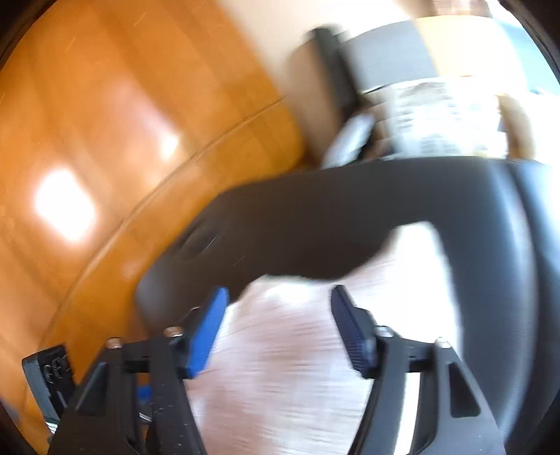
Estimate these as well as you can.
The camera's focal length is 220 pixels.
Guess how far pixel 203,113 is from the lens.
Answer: I'd estimate 0.833 m.
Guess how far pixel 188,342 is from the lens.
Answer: I'd estimate 0.070 m.
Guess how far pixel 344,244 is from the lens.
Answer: I'd estimate 0.309 m.
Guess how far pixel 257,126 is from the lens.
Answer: I'd estimate 1.066 m.
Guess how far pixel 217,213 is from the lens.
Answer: I'd estimate 0.680 m.
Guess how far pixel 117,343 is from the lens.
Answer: I'd estimate 0.062 m.
